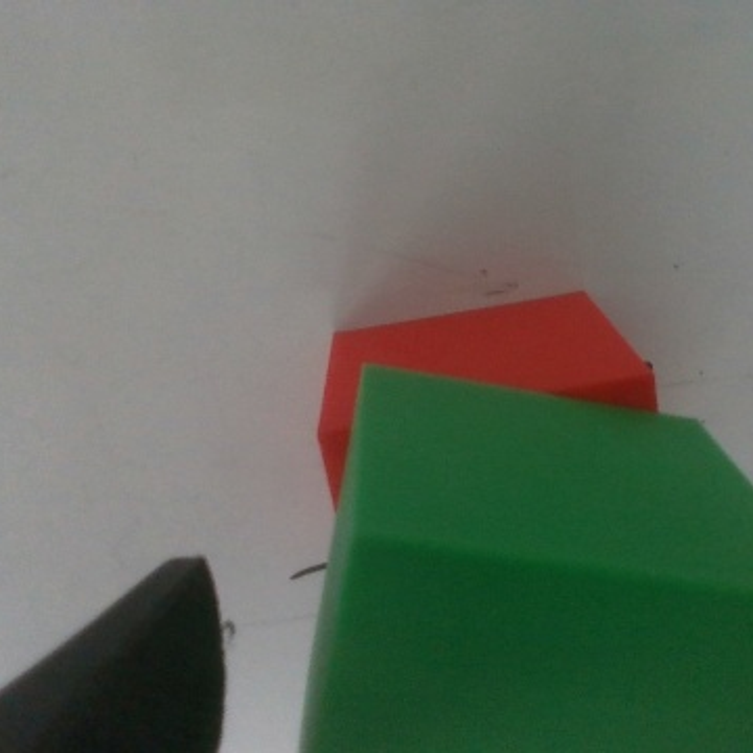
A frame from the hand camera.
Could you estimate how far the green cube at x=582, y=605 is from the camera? The depth is 9.5 cm.
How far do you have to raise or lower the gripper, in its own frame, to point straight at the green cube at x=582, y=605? Shift 1.6 cm up to line up.
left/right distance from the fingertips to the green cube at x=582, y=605 0.6 cm right or so.
